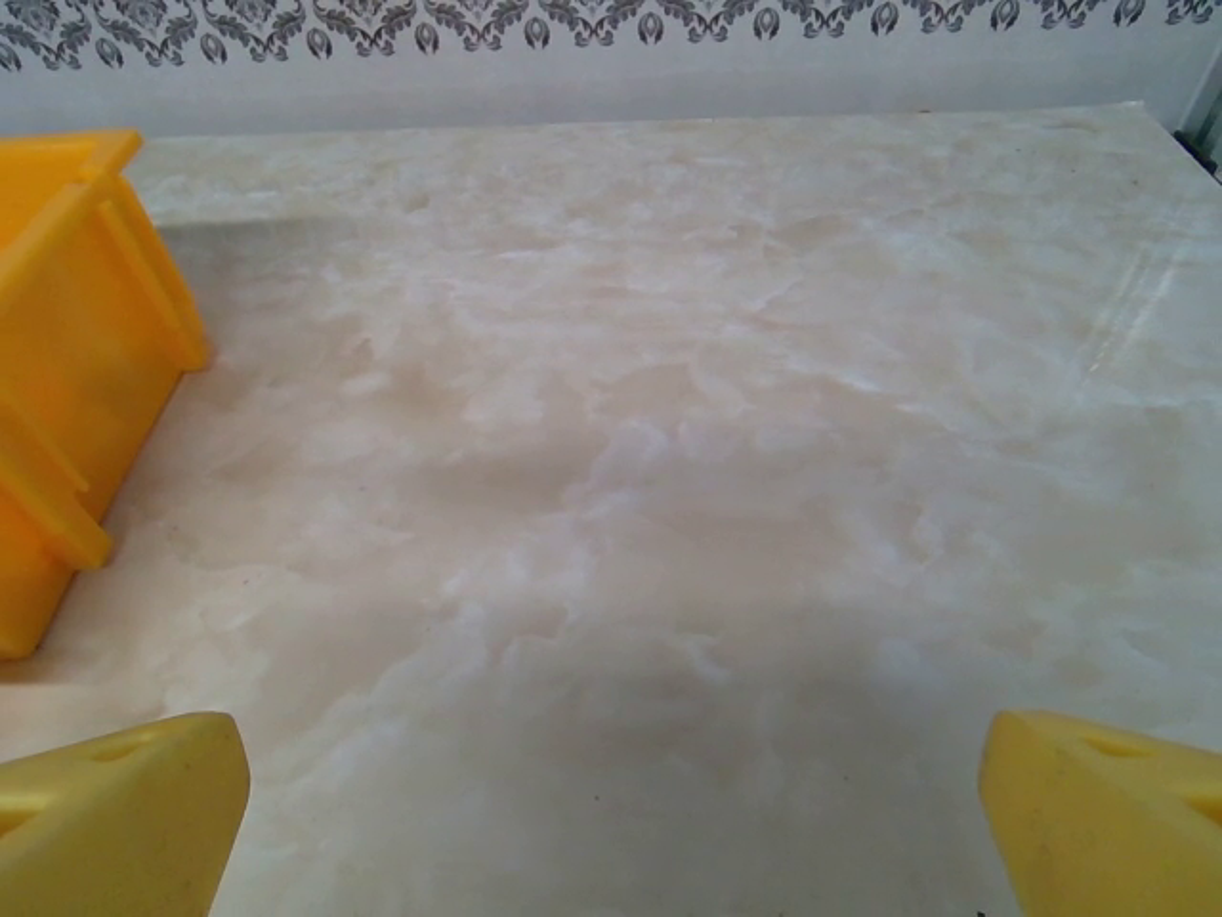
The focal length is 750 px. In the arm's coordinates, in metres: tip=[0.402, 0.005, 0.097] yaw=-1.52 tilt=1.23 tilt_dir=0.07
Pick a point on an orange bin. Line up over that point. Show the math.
Orange bin: pixel (100, 323)
Spot straight below the gripper: below the image
Error right in the image ≈ -0.160 m
Error up in the image ≈ 0.154 m
Image right, in the arm's axes = (cos(yaw), sin(yaw)) = (cos(-1.52), sin(-1.52)) = (0.051, -0.999)
Image up, in the arm's axes = (-sin(yaw), cos(yaw)) = (0.999, 0.051)
Move = error right · image right + error up · image up = -0.160 · (0.051, -0.999) + 0.154 · (0.999, 0.051) = (0.146, 0.168) m
New position = tip + move = (0.402, 0.005) + (0.146, 0.168) = (0.548, 0.173) m
Length of the move = √(0.146² + 0.168²) = 0.223 m
Lined up before moving (within 0.02 m)? 0.223 ≥ 0.02, so no
